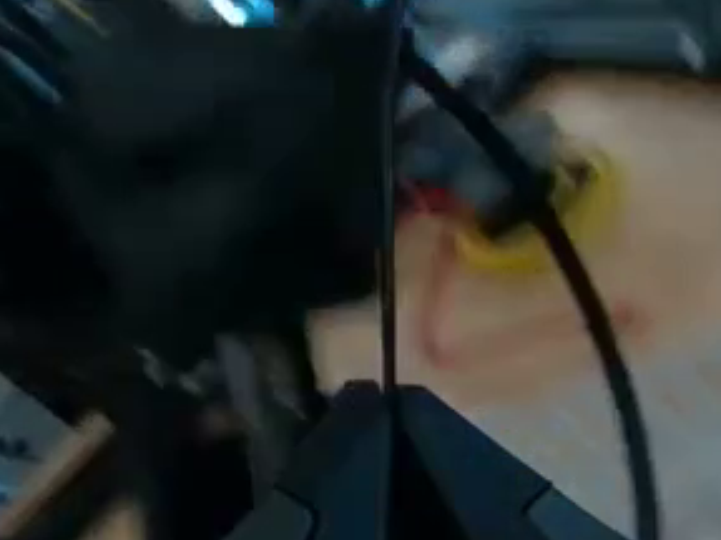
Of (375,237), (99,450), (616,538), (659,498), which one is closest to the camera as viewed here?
(616,538)

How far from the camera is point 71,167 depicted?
0.630 feet

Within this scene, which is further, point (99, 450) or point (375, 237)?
point (99, 450)

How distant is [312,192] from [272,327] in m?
0.032

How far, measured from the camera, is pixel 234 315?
183 mm

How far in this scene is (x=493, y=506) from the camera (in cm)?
7.1

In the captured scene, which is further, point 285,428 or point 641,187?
point 641,187

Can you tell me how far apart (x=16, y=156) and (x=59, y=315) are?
41 mm

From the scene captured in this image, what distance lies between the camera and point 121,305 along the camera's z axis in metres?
0.186

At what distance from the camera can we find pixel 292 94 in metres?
0.181

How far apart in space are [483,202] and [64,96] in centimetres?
29.2

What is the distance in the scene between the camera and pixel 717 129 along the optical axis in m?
0.390

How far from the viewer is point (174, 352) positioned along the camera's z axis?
184 millimetres

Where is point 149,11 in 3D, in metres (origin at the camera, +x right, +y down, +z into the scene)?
(-0.052, -0.064, 0.197)

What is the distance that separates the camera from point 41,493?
0.627 meters

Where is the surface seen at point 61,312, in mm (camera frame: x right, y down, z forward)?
(-71, 10, 187)

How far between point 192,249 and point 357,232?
3.9 centimetres
